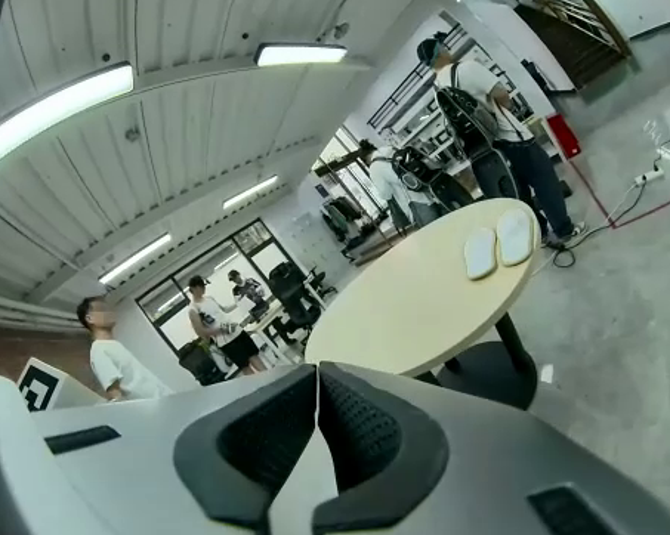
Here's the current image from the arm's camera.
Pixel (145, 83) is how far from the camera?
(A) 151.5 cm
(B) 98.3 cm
B
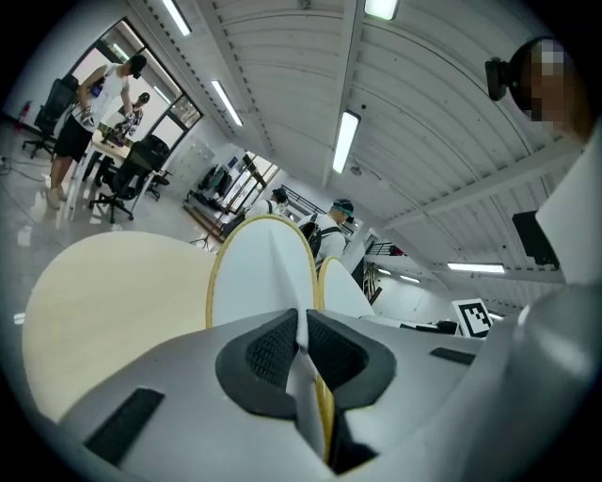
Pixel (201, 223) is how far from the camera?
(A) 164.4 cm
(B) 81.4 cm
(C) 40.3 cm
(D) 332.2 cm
D
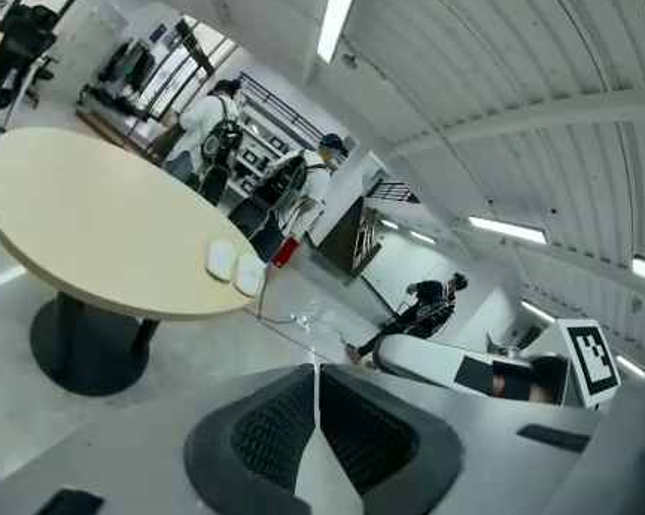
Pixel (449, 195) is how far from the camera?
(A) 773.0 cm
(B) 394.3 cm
B
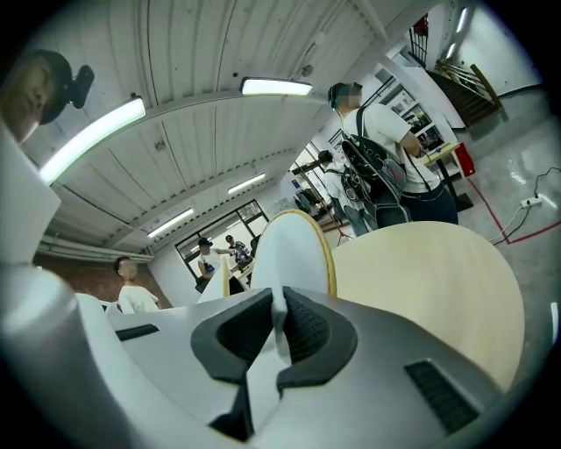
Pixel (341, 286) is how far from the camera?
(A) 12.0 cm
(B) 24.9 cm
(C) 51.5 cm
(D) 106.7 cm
C
